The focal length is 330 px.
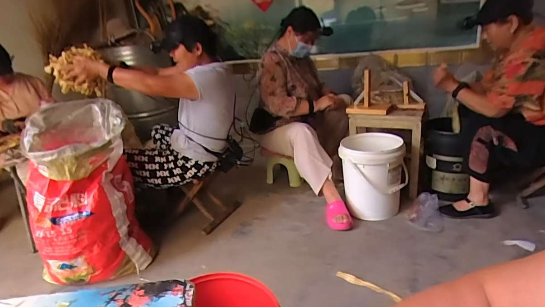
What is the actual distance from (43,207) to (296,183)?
1.176 m

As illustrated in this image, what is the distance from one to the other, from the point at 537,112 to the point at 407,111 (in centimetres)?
48.2

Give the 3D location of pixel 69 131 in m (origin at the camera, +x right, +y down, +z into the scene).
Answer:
(-0.790, -0.084, 1.303)

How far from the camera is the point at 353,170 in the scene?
142.3cm

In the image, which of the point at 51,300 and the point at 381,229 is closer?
the point at 51,300

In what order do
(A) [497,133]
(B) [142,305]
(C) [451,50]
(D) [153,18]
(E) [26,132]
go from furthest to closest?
(D) [153,18]
(C) [451,50]
(A) [497,133]
(E) [26,132]
(B) [142,305]

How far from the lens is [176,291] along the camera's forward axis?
0.556 meters

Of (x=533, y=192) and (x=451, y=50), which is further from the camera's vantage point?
(x=451, y=50)

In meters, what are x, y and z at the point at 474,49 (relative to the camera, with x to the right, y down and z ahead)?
(1.092, -0.561, 1.802)

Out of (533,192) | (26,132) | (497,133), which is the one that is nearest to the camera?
(26,132)

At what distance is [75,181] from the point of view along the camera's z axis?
1130 millimetres

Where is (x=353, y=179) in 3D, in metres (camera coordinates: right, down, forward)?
(0.349, 0.111, 1.447)

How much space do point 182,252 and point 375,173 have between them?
890 mm

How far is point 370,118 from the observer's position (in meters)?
1.585

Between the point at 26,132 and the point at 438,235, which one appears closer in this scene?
the point at 26,132

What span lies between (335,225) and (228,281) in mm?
775

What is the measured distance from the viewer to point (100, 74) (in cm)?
119.2

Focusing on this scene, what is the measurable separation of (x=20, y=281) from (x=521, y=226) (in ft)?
6.386

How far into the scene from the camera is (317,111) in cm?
160.7

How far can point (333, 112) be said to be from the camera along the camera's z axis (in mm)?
1721

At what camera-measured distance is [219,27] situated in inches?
83.49

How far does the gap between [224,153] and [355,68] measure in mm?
1115

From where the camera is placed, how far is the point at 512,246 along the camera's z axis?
1.230m
